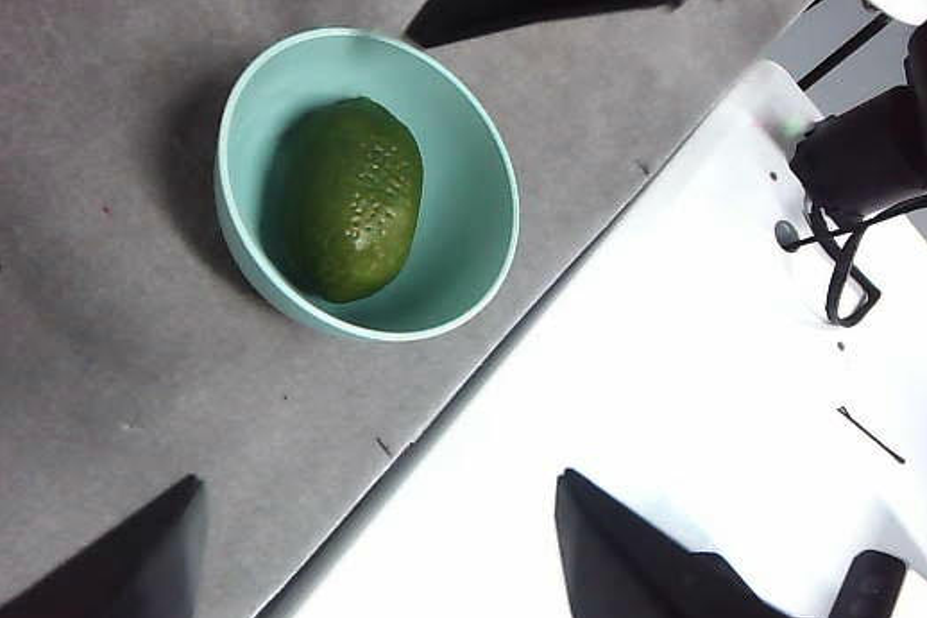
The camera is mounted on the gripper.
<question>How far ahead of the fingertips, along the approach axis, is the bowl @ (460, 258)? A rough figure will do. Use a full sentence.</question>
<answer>Counting only the direction the gripper points, the bowl @ (460, 258) is ahead of the jaw tips by 8 in.</answer>
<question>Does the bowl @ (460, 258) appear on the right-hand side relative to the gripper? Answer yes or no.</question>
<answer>yes</answer>
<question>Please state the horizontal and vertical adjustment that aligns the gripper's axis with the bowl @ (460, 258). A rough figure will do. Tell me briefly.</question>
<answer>Shift 1 in right and 1 in down.</answer>
